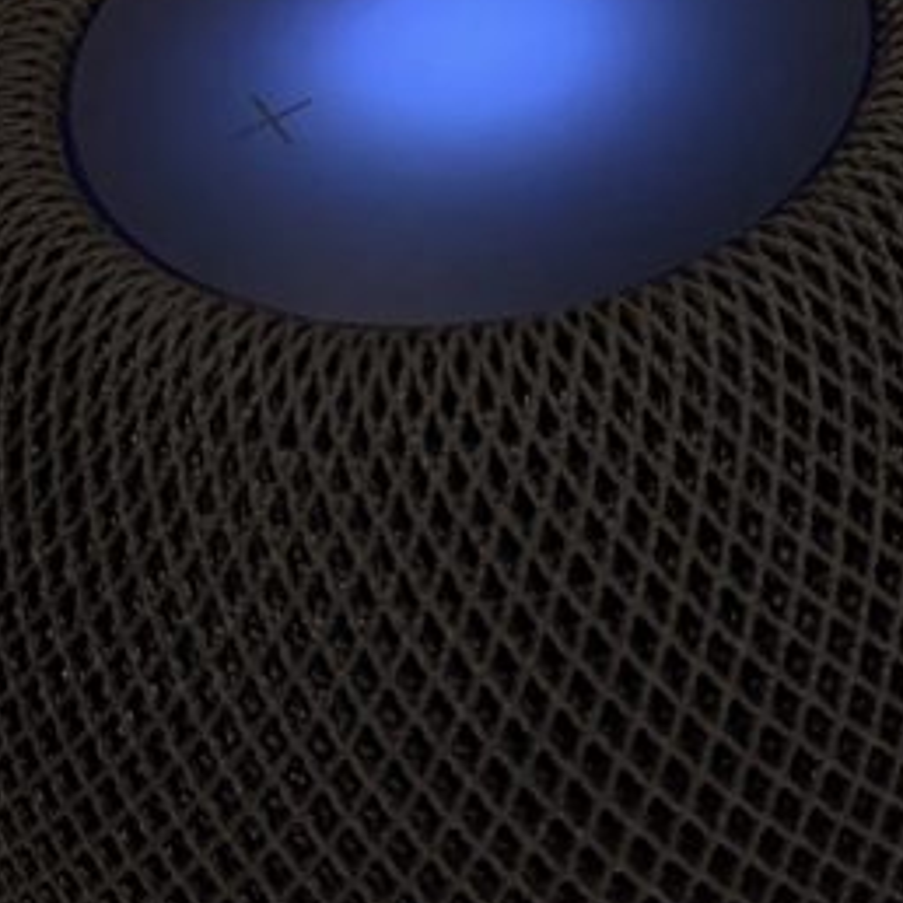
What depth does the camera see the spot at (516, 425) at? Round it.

0.30 metres

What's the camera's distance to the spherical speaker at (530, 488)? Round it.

0.30 metres

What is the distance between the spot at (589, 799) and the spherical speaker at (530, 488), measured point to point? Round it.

0.02 metres

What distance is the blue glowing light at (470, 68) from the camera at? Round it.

0.32 metres

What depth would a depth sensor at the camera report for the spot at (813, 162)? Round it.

0.32 metres

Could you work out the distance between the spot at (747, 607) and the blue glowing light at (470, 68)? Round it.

0.04 metres

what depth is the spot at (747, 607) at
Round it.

0.30 metres

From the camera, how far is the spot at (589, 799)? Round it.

0.30 metres

